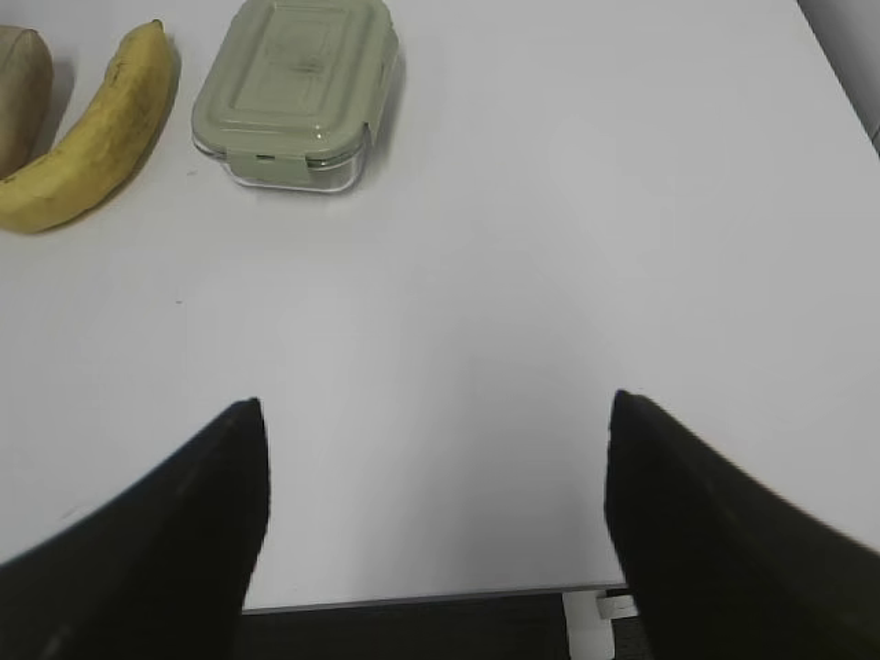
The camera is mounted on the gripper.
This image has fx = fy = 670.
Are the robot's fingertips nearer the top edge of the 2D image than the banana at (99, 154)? No.
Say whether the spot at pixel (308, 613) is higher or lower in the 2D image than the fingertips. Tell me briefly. The spot at pixel (308, 613) is lower in the 2D image.
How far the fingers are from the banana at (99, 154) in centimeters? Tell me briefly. Approximately 37.1 centimetres.
